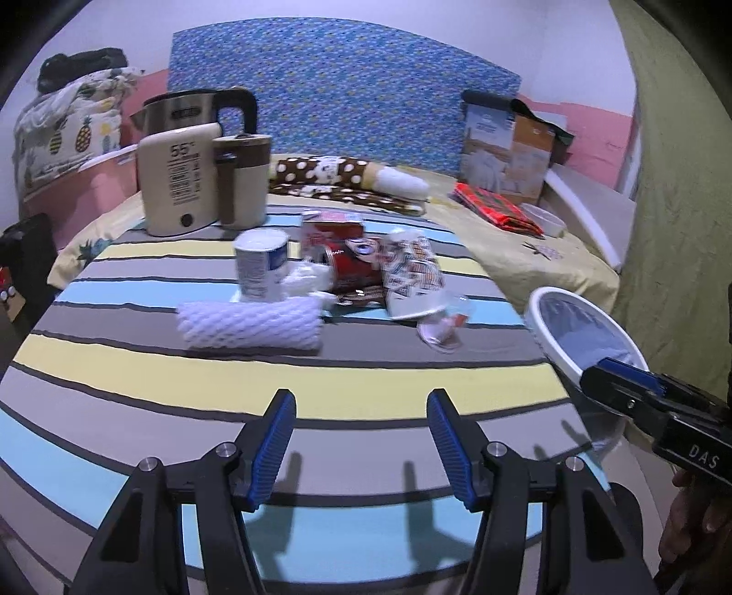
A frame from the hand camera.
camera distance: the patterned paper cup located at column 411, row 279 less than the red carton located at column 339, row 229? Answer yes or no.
Yes.
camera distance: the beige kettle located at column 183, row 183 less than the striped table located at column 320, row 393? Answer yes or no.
No.
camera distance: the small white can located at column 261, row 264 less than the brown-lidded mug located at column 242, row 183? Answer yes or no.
Yes.
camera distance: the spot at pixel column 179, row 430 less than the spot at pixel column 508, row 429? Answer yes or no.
Yes.
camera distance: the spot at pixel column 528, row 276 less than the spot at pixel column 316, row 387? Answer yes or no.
No.
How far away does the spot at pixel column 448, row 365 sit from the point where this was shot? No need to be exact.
About 222 millimetres.
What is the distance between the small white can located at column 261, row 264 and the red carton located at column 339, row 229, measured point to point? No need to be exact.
About 116 millimetres.
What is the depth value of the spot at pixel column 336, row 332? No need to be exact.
About 232 millimetres.
